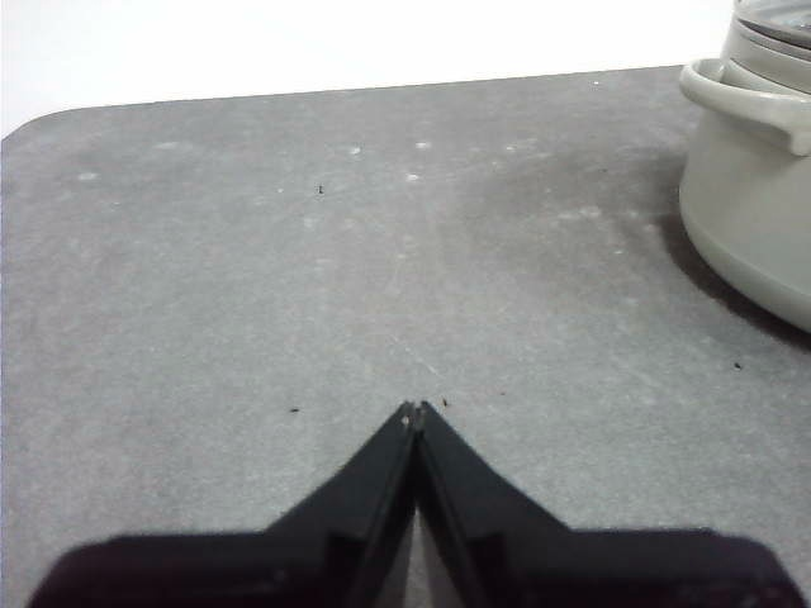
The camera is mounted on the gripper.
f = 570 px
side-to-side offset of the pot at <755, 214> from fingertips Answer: Right: 6.5 in.
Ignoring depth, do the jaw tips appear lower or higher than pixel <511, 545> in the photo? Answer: Higher.
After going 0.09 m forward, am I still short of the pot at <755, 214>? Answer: Yes.
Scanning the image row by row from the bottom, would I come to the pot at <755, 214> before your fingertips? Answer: No.
